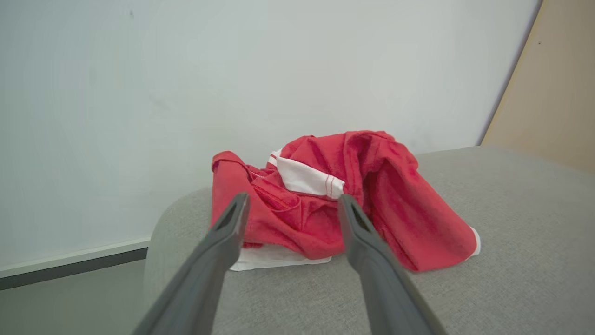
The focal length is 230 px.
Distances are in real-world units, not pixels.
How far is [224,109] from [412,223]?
0.50 meters

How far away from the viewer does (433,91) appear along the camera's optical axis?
2.657ft

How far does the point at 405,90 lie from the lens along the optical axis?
0.75 metres

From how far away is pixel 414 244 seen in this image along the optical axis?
0.21m

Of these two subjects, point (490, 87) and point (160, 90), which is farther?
point (490, 87)

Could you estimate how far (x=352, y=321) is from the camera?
182mm

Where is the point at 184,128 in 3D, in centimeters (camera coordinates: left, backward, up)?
(26.2, -53.2, 13.6)

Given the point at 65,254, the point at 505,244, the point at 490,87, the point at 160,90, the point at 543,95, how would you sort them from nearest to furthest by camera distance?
the point at 505,244 < the point at 160,90 < the point at 65,254 < the point at 543,95 < the point at 490,87

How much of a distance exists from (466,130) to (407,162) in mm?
1120

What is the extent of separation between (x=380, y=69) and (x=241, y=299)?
721 mm

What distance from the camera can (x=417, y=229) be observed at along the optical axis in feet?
0.67

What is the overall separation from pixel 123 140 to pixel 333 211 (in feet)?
1.69

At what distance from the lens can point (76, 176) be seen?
48.4cm

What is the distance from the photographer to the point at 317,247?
196mm

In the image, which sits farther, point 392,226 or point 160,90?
point 160,90

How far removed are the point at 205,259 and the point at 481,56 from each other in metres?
1.17

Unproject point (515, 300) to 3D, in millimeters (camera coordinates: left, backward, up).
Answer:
(-198, -192, -103)

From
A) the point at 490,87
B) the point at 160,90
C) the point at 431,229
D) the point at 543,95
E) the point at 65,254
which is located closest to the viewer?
the point at 431,229

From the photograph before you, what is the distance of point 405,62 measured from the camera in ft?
2.29

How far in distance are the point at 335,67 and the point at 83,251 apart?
82.0 centimetres

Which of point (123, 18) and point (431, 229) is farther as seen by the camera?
point (123, 18)

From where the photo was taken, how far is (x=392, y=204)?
201 mm

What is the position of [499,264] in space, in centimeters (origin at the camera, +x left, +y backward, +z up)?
(-20.8, -22.2, -8.0)
